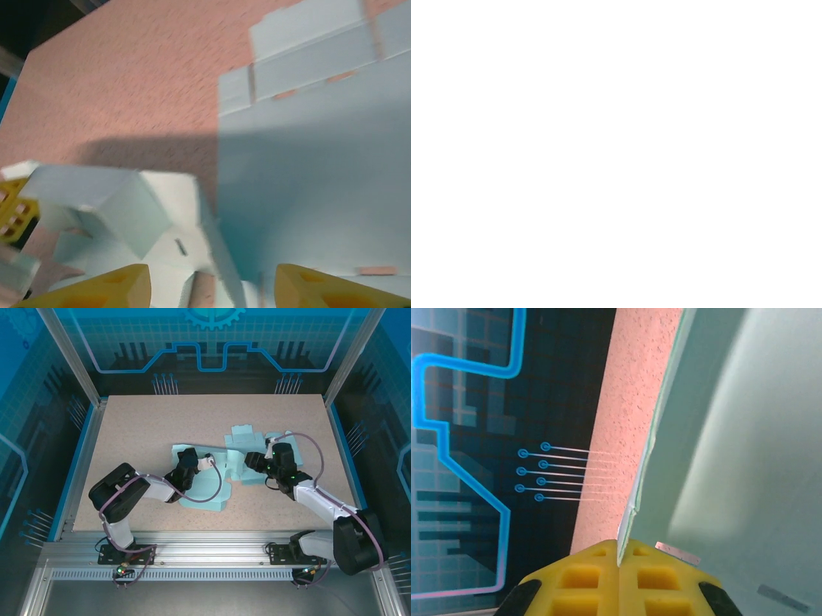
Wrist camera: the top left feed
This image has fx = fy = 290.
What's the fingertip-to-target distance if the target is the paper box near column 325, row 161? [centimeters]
15.0 cm, roughly.
